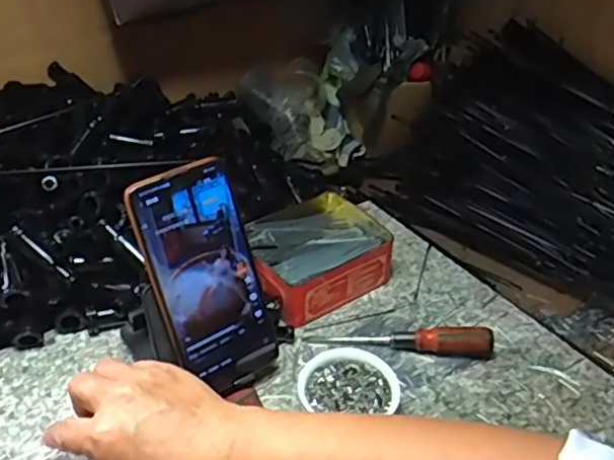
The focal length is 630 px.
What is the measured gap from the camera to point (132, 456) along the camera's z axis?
36.3 centimetres

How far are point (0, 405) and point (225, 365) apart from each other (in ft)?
0.580

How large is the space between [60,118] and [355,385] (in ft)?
1.320

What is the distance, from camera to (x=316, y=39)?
31.54 inches

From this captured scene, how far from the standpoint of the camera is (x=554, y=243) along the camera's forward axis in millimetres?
641

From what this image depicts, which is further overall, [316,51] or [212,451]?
[316,51]

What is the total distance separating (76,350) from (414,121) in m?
0.450

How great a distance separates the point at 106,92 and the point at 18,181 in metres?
0.200

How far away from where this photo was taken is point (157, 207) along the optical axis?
0.428 m

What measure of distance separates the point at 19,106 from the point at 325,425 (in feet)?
1.481

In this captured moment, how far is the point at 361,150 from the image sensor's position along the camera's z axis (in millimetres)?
824

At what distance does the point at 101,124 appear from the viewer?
0.641 metres

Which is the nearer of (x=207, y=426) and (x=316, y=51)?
(x=207, y=426)

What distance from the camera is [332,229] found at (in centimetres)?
63.5

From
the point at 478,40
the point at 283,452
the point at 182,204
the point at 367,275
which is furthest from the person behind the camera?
the point at 478,40

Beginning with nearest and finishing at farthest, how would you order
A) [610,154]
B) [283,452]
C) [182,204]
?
[283,452] → [182,204] → [610,154]

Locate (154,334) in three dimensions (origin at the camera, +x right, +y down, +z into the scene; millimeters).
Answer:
(-109, 74, 449)

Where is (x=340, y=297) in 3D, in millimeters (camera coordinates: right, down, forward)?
(31, 61, 577)

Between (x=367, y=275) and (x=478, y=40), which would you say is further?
(x=478, y=40)

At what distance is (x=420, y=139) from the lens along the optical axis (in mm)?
744

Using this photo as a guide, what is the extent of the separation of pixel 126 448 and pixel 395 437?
15.3 cm

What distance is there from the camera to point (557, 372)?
0.520m

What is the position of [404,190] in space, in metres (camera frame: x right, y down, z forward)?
(0.119, -0.048, 0.773)
